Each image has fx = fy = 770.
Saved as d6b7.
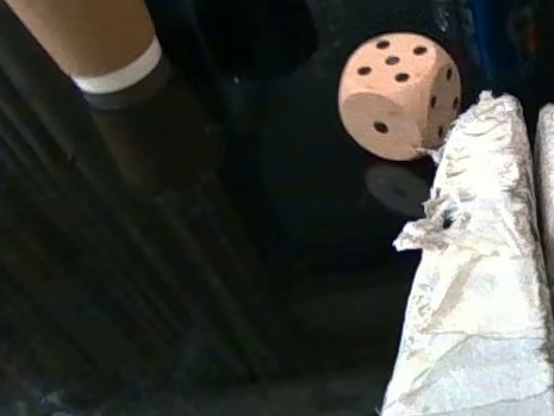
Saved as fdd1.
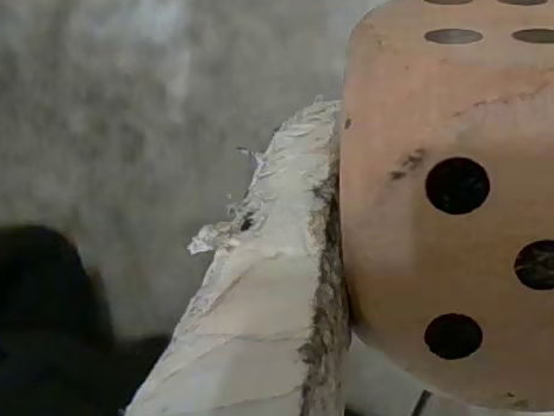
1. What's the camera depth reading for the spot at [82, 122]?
Roughly 56.1 cm from the viewpoint.
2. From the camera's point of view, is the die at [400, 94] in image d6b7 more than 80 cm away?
no
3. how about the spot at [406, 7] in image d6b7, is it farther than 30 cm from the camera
yes
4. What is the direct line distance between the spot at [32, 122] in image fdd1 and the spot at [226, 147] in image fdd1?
The distance is about 13.4 cm.
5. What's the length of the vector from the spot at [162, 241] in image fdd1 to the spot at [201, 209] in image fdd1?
I'd say 4.1 cm.
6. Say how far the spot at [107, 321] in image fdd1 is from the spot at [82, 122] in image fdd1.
Around 15.2 cm, point to point.
